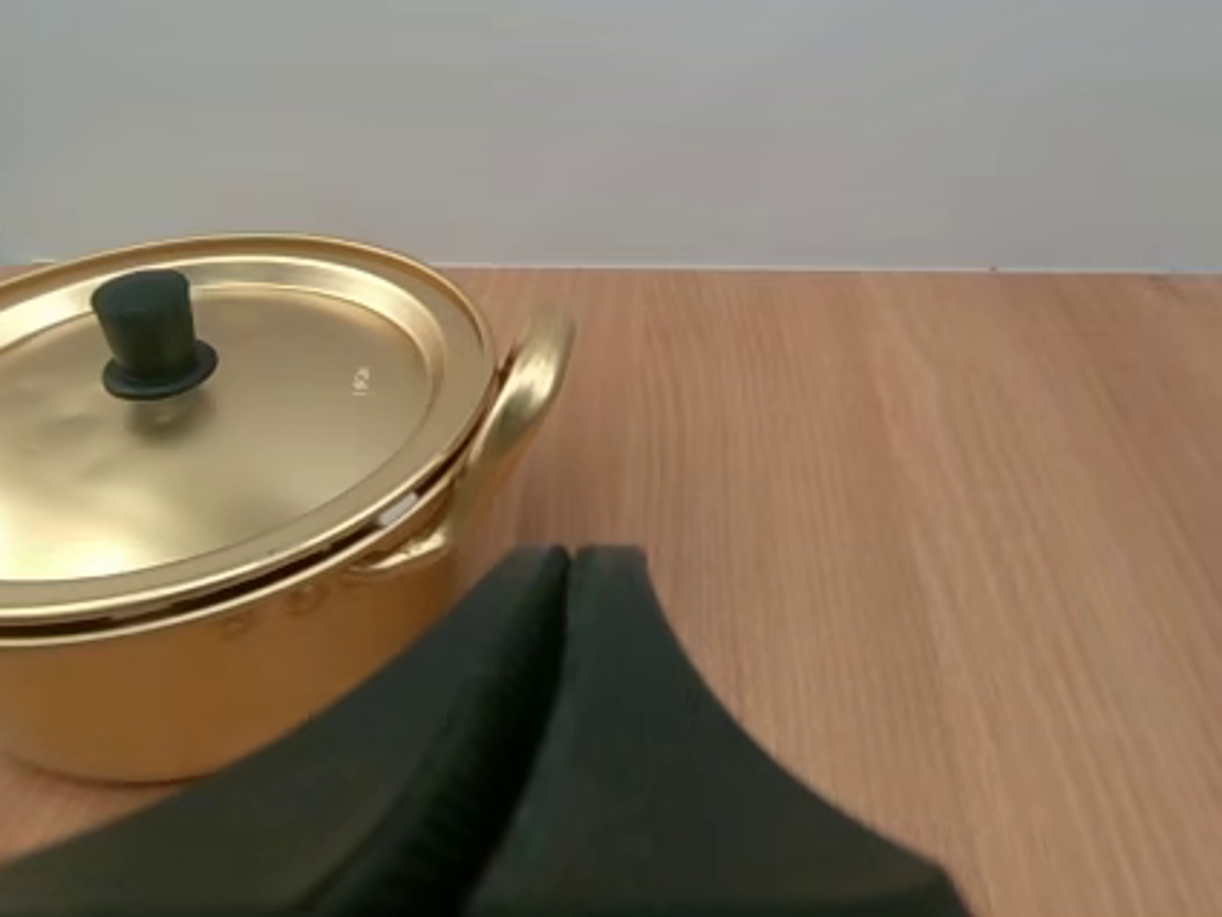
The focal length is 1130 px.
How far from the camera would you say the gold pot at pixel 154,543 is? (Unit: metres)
0.23m
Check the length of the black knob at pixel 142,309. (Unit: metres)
0.03m
